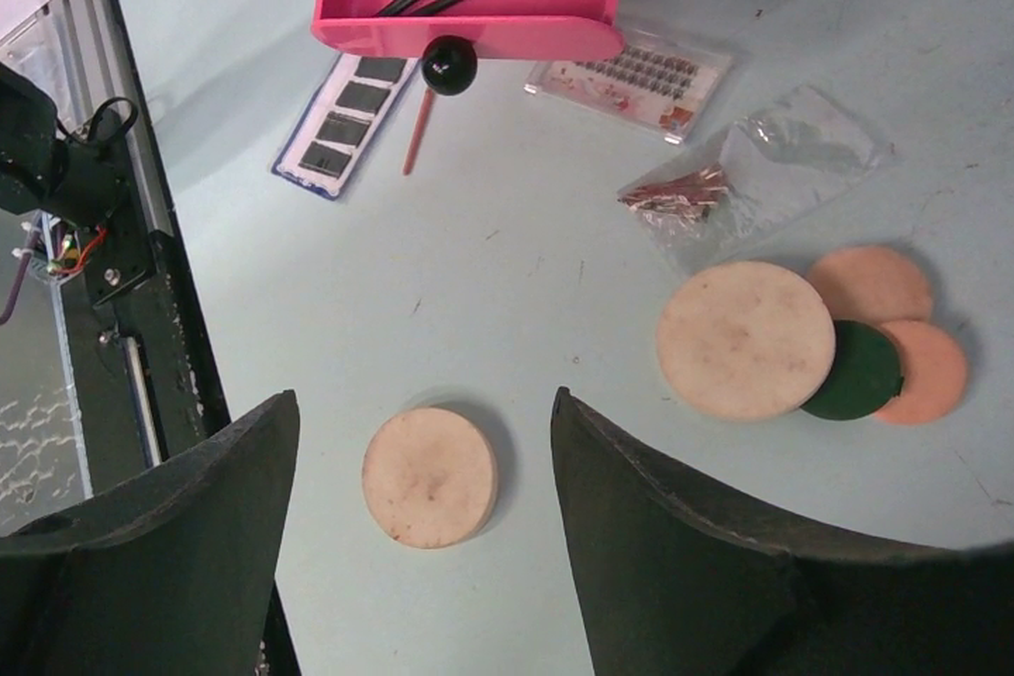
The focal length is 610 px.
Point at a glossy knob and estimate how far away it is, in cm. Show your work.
Position in the image: (451, 57)
Opposite edges: (423, 66), (476, 66)
Size in pixels = 476 − 423 = 53 px
Actual size ≈ 2.8 cm
Depth = focal length × actual size / size in pixels = 610 × 2.8 / 53 = 32.2 cm
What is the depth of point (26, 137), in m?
0.448
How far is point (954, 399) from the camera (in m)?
0.295
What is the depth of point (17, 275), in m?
0.565
